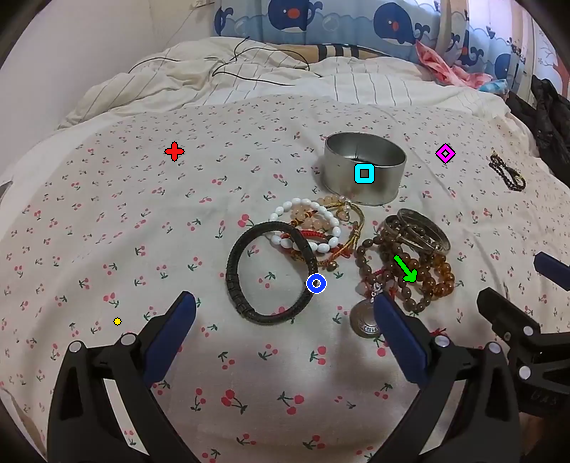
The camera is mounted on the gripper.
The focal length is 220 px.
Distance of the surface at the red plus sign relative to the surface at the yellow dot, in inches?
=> 10
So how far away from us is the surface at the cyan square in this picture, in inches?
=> 8
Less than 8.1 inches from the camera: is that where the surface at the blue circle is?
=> Yep.
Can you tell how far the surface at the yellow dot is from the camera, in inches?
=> 5
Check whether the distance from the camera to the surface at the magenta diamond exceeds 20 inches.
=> Nope.
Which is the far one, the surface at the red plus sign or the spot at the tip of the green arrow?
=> surface at the red plus sign
